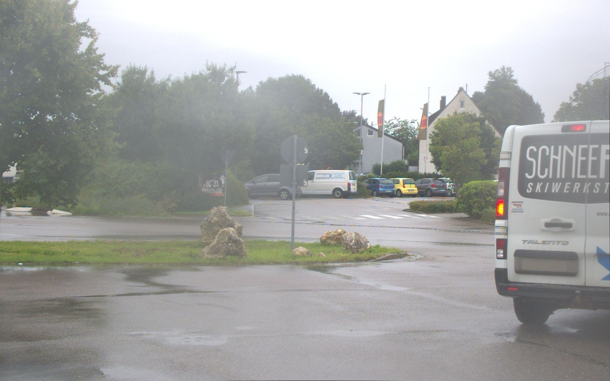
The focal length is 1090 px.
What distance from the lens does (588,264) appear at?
31.3ft

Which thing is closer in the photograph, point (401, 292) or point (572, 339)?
point (572, 339)

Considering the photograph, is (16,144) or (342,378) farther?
(16,144)

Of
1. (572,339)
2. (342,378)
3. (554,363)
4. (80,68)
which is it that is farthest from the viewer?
(80,68)

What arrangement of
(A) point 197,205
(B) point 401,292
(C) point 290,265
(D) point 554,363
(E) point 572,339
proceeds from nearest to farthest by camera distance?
(D) point 554,363 < (E) point 572,339 < (B) point 401,292 < (C) point 290,265 < (A) point 197,205

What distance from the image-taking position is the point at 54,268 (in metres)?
17.0

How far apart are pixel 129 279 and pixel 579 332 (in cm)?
674

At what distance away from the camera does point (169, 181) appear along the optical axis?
49793mm

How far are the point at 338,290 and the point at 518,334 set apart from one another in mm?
4176

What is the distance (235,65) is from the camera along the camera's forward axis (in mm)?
48876

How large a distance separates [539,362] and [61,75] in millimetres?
14476

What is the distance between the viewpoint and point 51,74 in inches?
823

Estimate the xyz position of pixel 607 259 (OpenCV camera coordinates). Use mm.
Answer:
(2638, 626, 9420)

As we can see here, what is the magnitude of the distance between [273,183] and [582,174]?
5644cm

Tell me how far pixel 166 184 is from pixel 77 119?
2710cm

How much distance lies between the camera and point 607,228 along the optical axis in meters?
9.44

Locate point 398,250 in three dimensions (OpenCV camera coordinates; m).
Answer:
(1.96, 1.30, 22.31)

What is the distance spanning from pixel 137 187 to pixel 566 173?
39620mm

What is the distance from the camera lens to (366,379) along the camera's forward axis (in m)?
7.97

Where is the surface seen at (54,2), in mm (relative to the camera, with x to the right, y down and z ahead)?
(-4826, -3559, 21106)

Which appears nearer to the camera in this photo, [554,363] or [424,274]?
[554,363]

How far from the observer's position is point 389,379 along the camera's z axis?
8018 mm

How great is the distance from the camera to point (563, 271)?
966cm
